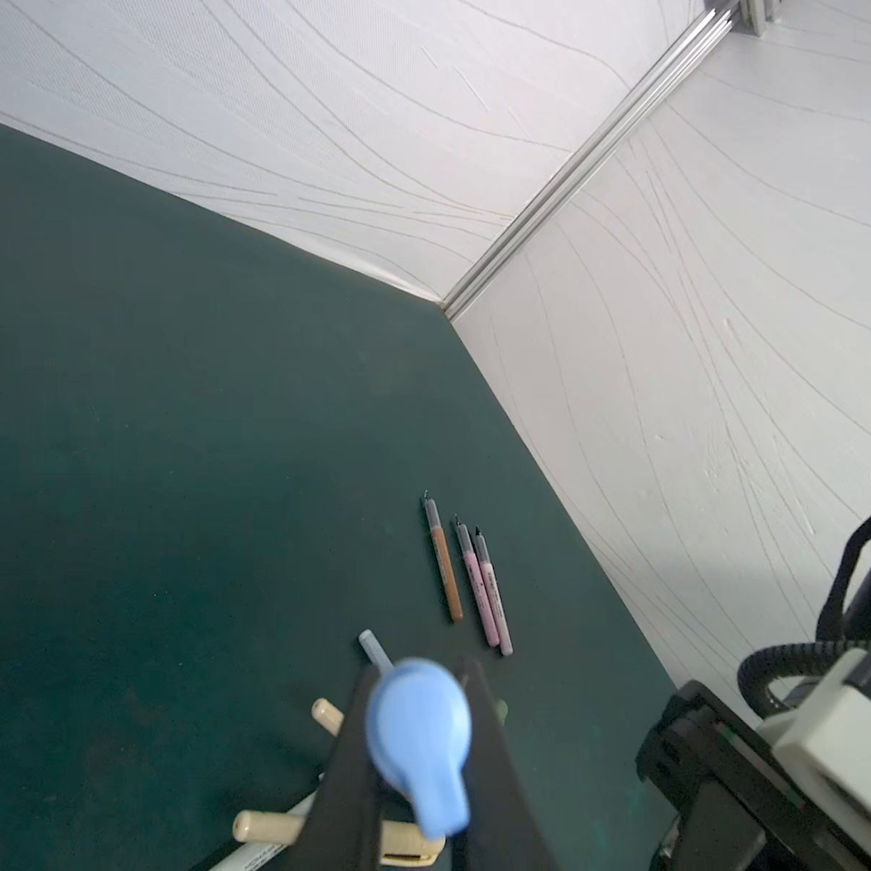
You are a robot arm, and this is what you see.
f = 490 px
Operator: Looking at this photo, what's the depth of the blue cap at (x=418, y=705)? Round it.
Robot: 7 cm
